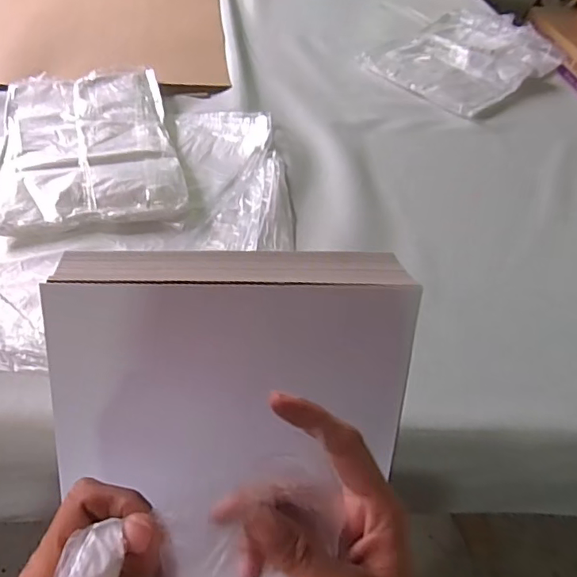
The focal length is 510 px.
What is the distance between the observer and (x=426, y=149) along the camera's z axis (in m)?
0.764

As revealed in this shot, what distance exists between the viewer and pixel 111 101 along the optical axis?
0.697m

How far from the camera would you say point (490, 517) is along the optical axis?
4.113ft

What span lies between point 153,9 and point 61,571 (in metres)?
1.018

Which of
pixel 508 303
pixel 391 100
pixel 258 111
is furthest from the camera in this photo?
pixel 391 100

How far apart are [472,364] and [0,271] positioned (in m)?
0.493

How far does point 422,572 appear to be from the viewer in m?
1.145

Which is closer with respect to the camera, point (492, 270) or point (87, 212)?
point (87, 212)

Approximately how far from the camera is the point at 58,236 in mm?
544

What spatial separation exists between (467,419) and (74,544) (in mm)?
380

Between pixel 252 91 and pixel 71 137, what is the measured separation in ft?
0.979

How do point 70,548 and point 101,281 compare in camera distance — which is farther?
point 101,281

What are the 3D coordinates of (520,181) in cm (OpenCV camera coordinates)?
(30.2, -15.0, 74.6)

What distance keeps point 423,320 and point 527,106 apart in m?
0.482

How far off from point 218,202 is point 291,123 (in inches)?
8.36

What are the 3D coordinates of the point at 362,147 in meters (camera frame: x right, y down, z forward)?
(0.098, -0.203, 0.737)

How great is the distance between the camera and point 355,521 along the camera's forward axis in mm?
256

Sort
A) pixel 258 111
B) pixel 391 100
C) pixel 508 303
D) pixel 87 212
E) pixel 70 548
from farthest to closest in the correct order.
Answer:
1. pixel 391 100
2. pixel 258 111
3. pixel 508 303
4. pixel 87 212
5. pixel 70 548

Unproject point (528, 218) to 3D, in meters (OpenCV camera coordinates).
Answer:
(0.293, -0.095, 0.705)

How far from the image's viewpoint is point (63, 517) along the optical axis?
0.696 ft

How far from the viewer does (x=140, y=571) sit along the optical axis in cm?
21.1

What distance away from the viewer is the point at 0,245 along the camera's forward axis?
525 mm

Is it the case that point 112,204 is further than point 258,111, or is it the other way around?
point 258,111
